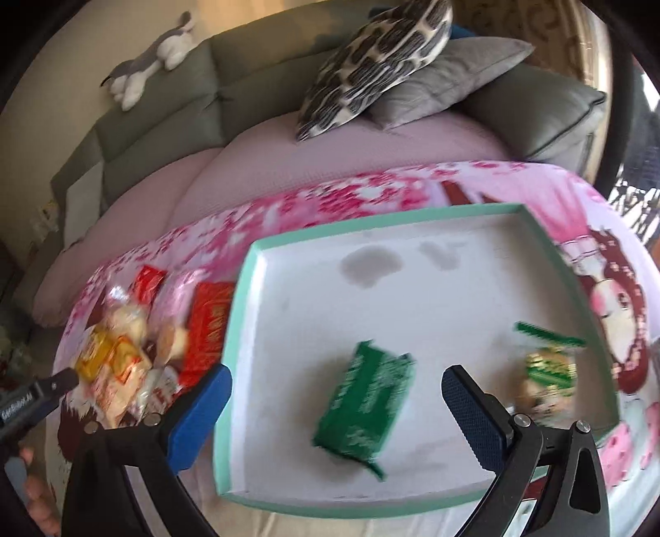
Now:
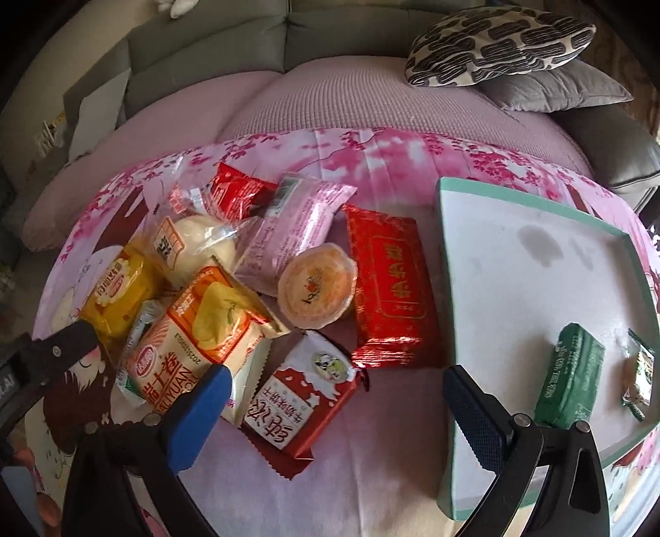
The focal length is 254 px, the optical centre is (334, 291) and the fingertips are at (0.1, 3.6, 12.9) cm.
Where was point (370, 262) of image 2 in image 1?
[199, 322]
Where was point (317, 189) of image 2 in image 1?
[176, 279]
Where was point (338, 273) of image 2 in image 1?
[171, 332]
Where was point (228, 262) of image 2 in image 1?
[138, 330]
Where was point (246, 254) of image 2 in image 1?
[148, 325]
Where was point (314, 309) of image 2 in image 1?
[164, 353]
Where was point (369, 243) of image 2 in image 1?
[202, 308]
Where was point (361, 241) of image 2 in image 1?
[197, 308]
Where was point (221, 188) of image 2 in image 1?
[138, 285]
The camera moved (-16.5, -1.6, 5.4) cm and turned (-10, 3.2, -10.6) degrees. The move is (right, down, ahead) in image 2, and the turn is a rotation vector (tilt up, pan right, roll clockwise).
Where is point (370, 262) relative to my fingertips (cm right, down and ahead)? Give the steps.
Same point in image 1: (199, 322)
Lens distortion: too large to triangulate
Depth by eye ≈ 15.6 cm
Right of the camera = (x - centre x) · depth / focal length = (370 - 334) · 15.6 / 254 = 2.2 cm
Down from the camera = (y - centre y) · depth / focal length = (262 - 291) · 15.6 / 254 = -1.8 cm
From the fingertips = (right, down, depth) - fingertips = (2.2, -1.8, 15.6) - (0.1, 3.6, 12.9) = (2.1, -5.4, 2.7) cm
Is that point where the fingertips would close? no
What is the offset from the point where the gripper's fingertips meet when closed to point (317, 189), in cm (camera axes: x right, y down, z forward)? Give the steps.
Same point in image 1: (176, 279)
Lens distortion: too large to triangulate
Depth by eye ≈ 16.8 cm
Right of the camera ≈ -1.2 cm
Down from the camera ≈ -7.1 cm
From the fingertips = (right, down, depth) - fingertips = (-1.2, -7.1, 16.8) - (0.1, 3.6, 12.9) = (-1.3, -10.7, 3.9) cm
Is that point where the fingertips would close? no
